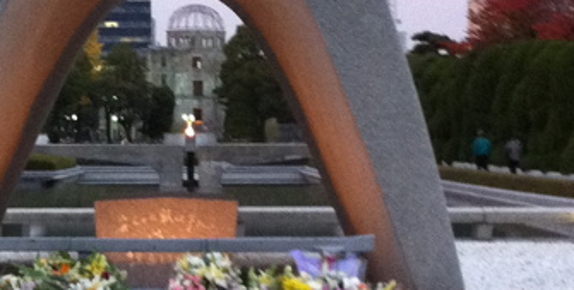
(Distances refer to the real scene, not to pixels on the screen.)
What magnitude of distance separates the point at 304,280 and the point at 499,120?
2796cm

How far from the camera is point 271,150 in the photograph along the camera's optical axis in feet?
121

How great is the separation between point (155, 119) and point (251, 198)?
50.3 meters

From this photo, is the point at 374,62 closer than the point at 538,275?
Yes

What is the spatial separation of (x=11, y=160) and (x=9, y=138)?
742mm

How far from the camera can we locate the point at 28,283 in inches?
195

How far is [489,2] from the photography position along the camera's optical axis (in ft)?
133

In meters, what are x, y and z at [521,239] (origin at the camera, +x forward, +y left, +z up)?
(14.89, -2.83, -1.13)

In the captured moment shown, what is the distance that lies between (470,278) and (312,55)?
3370 mm

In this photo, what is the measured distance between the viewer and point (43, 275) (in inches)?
198

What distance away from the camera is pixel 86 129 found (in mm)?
74531

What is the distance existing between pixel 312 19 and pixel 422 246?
4.81 feet

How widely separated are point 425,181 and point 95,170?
132 feet

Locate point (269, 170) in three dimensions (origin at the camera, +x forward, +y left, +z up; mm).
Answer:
(45316, 658, -962)

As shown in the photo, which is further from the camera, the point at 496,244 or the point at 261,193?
the point at 261,193

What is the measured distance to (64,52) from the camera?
980 cm

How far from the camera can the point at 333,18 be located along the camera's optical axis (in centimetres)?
693

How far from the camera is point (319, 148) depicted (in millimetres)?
9450

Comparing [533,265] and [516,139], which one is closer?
[533,265]

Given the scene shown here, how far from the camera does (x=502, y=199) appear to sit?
2246 centimetres

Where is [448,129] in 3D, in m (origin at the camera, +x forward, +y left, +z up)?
(37.22, -4.91, 0.49)

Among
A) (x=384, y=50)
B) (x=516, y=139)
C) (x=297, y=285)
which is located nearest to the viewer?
(x=297, y=285)

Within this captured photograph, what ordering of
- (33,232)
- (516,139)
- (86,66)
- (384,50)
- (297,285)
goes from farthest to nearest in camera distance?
1. (86,66)
2. (516,139)
3. (33,232)
4. (384,50)
5. (297,285)
